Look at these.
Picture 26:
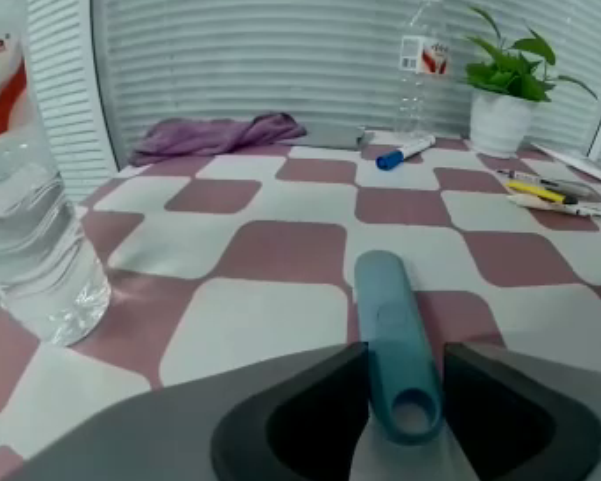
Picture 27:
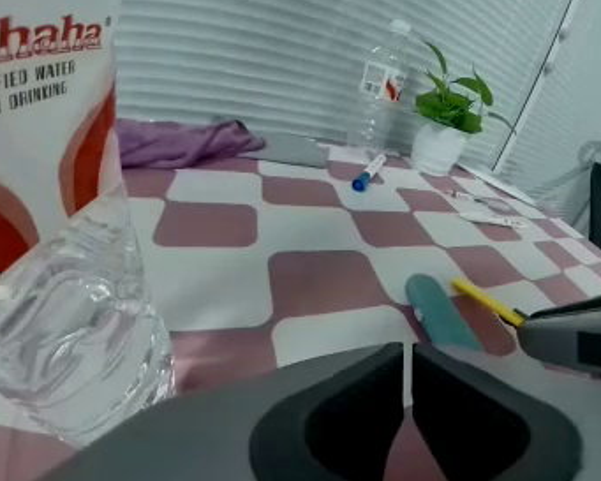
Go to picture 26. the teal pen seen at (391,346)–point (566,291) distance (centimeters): 13.7
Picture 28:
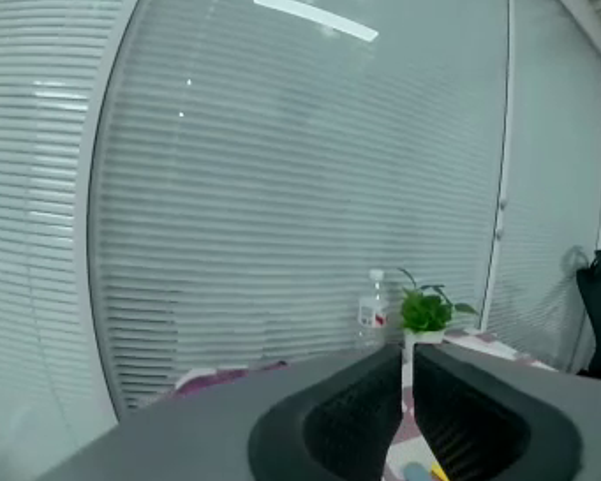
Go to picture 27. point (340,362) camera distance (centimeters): 9.4
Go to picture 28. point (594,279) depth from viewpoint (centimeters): 85.3
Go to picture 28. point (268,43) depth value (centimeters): 53.5
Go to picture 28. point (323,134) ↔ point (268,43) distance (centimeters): 24.8
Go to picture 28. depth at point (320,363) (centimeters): 9.4
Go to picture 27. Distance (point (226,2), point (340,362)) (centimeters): 48.3
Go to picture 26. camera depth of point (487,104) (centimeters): 27.6
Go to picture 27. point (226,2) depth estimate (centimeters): 33.3
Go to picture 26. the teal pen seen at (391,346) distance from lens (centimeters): 11.3
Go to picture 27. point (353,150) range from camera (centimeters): 43.7
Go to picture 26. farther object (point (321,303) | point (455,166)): point (455,166)
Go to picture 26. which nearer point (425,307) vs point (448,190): point (425,307)
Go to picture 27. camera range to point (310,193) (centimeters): 31.3
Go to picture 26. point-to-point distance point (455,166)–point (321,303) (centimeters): 26.5
